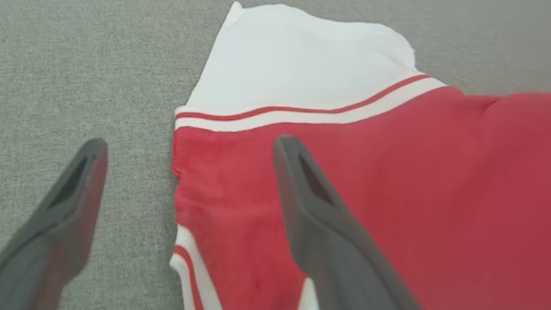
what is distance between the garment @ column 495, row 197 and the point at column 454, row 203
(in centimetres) 2.4cm
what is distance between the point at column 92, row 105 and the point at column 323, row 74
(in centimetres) 13.2cm
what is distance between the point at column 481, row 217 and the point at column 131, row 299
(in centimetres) 16.3cm
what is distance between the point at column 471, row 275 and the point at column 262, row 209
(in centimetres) 9.3cm
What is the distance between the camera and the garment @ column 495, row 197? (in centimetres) 22.5cm
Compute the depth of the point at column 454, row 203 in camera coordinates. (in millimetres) 216mm
